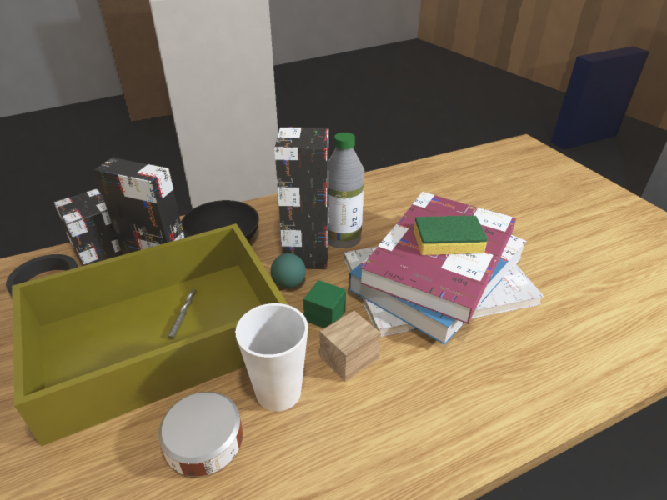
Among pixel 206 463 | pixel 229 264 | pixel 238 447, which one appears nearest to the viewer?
pixel 206 463

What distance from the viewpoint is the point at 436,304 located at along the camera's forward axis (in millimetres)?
625

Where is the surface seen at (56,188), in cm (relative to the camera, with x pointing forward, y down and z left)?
(240.8, -30.1, 136.2)

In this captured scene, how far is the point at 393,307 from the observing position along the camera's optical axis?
0.667 meters

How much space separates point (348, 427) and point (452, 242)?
27.8 centimetres

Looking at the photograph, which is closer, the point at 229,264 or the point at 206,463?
the point at 206,463

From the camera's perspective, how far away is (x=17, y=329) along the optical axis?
0.569m

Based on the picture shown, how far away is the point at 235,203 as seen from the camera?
2.801ft

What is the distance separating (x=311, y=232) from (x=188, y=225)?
0.230 metres

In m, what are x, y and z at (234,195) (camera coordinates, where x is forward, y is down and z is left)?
(2.264, -0.252, 0.456)

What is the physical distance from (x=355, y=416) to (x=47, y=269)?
0.534 meters

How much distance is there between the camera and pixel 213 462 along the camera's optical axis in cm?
49.8

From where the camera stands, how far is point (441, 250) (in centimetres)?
67.1

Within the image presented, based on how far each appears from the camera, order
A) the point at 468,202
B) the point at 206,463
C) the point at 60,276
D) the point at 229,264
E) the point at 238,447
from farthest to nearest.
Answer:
the point at 468,202, the point at 229,264, the point at 60,276, the point at 238,447, the point at 206,463

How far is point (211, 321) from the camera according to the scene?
0.679 meters

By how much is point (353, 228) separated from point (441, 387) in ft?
0.980

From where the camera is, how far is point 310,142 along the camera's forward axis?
0.655 meters

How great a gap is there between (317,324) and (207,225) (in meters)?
0.298

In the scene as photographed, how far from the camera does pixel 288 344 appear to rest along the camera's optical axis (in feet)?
1.899

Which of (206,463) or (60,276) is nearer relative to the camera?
(206,463)

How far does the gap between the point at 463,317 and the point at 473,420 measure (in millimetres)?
123

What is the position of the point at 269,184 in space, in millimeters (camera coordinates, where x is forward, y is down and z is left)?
(2314, -309, 301)

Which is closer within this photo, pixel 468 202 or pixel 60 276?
pixel 60 276
